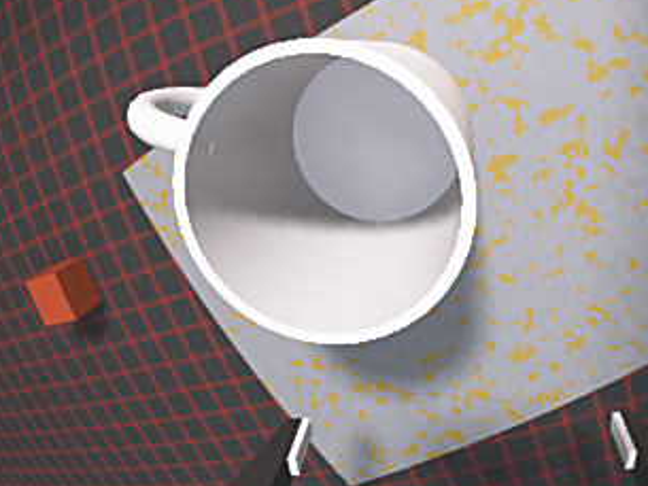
If I'm looking through this camera, how far away is the block at (64, 291)? Use mm.
257 mm
What's the camera depth reading for the surface at (103, 423)? Use mm.
320 mm
Of the mug at (321, 183) and the surface at (120, 376), which lies nearer to the camera?
the mug at (321, 183)
What's the camera depth reading for the surface at (364, 461)? Use mm.
276 mm
Which is more close to camera, the surface at (349, 81) or the surface at (132, 136)?
the surface at (349, 81)
